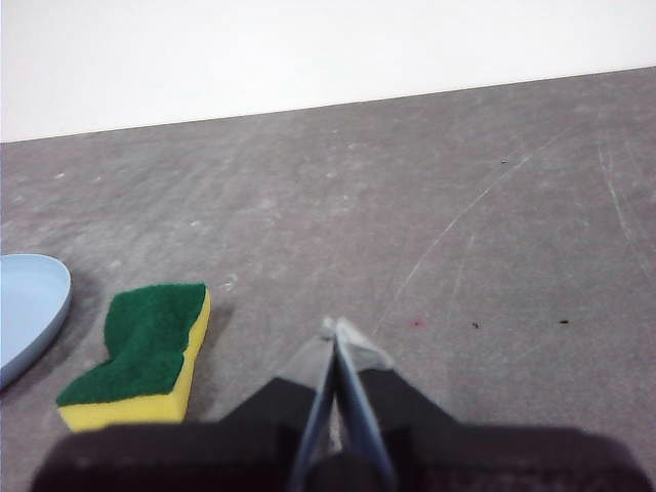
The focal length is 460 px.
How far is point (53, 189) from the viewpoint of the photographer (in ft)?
2.05

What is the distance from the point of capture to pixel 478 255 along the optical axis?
0.36 metres

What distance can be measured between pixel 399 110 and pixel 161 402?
1.839 ft

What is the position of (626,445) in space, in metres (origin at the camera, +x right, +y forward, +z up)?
(0.137, 0.218, -0.095)

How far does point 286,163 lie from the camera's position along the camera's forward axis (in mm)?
582

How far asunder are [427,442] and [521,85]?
2.459 feet

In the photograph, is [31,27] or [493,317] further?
[31,27]

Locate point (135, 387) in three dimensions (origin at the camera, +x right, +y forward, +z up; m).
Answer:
(-0.108, 0.251, -0.078)

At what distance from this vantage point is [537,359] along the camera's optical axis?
10.58 inches

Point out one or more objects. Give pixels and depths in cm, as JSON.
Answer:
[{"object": "plate", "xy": [28, 308], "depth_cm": 38.1}, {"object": "sponge", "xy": [141, 356], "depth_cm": 27.1}]

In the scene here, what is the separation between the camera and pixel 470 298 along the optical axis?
320mm

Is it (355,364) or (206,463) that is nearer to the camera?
(206,463)

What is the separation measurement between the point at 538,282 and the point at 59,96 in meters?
0.84

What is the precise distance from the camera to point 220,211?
49.3cm

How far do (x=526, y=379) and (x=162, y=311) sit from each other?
0.23 metres

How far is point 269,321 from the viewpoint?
13.08 inches

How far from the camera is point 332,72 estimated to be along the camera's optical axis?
740 mm

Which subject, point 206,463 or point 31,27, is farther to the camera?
point 31,27
